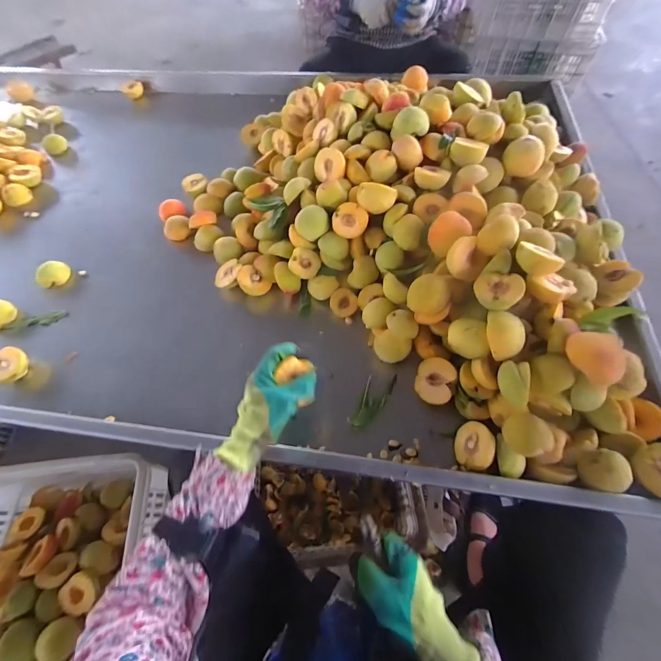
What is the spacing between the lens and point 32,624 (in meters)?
0.607

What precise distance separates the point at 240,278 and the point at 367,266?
241 mm

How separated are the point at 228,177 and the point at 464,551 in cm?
99.9

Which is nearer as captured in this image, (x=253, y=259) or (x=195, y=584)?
(x=195, y=584)

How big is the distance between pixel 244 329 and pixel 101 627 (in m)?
0.485

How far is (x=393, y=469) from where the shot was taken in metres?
0.452

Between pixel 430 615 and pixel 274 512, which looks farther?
pixel 274 512

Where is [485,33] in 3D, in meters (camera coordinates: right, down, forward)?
(0.695, -1.330, 1.488)

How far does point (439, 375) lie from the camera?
20.50 inches

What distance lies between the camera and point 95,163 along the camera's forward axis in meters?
0.972

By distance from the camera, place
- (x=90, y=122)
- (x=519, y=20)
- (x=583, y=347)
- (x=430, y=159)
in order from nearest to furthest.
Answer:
(x=583, y=347)
(x=430, y=159)
(x=90, y=122)
(x=519, y=20)

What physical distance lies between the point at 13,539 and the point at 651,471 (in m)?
1.105

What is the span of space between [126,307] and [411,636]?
2.365ft

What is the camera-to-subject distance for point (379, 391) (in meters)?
0.555

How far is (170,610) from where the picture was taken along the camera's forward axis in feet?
1.032

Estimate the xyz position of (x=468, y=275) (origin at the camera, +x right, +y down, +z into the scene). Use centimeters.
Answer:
(21.4, -8.6, 51.7)

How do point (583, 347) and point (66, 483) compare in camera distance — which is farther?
point (66, 483)

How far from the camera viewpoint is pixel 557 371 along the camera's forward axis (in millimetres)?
445

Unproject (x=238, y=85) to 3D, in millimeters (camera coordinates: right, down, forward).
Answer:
(-546, -1466, 2006)

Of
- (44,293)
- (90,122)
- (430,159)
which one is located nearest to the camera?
(430,159)

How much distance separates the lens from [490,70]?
158.5cm

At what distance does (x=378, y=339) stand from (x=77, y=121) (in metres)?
1.236

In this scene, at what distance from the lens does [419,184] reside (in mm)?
598
